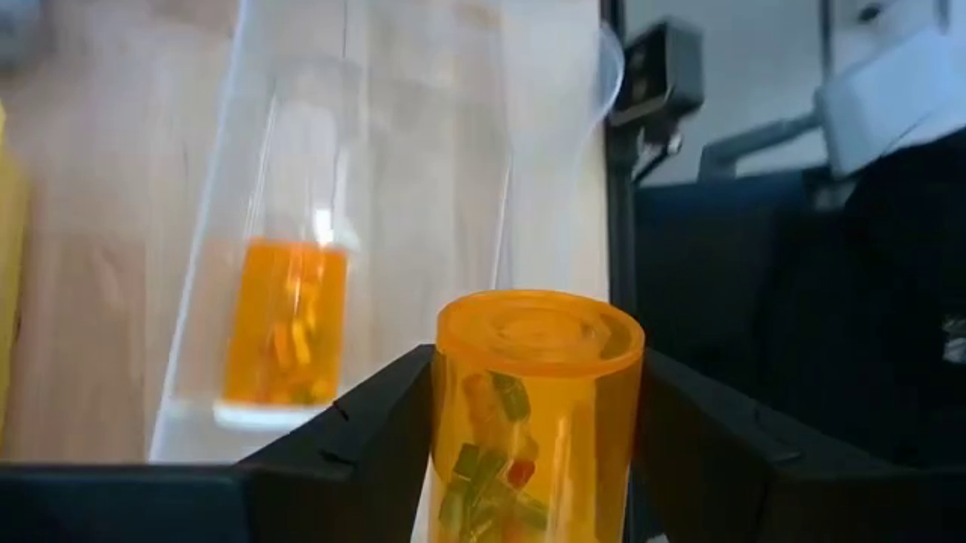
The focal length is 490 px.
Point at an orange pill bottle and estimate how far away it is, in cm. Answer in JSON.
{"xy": [532, 408], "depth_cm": 7.5}
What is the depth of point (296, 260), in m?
0.191
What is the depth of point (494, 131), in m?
0.263
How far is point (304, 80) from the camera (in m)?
0.222
